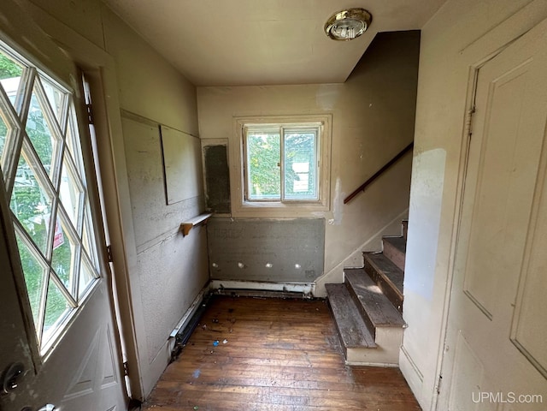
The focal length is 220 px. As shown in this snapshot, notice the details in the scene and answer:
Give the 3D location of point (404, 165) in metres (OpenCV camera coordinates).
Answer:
(1.40, -0.43, 2.35)

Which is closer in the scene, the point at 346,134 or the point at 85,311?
the point at 85,311

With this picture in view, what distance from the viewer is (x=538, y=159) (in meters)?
0.71

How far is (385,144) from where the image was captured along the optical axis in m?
2.33

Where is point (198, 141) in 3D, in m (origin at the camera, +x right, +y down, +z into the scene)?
(-0.83, -0.70, 2.43)

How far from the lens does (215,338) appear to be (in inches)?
78.9

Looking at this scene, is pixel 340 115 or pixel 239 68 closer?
pixel 239 68

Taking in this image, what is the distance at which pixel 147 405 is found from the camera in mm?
1419

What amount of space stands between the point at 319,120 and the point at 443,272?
1763mm

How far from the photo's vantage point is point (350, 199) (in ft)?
7.96

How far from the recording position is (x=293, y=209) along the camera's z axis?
2514mm

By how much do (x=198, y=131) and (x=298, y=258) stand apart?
6.03 ft

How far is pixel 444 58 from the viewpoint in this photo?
117cm

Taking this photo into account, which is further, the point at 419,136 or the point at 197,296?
the point at 197,296

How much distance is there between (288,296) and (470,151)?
7.29 feet

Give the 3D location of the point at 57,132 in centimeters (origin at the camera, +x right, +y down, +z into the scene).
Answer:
(-90, -30, 92)

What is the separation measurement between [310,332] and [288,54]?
7.80 feet

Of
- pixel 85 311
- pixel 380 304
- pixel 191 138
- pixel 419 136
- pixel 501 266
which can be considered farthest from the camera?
pixel 191 138

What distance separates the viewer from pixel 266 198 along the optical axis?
8.63ft

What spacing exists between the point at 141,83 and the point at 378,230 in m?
2.53

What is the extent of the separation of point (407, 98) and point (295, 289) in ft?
7.88

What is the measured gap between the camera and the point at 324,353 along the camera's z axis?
182 cm

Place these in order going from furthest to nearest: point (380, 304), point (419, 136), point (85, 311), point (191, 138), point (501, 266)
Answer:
point (191, 138) → point (380, 304) → point (419, 136) → point (85, 311) → point (501, 266)
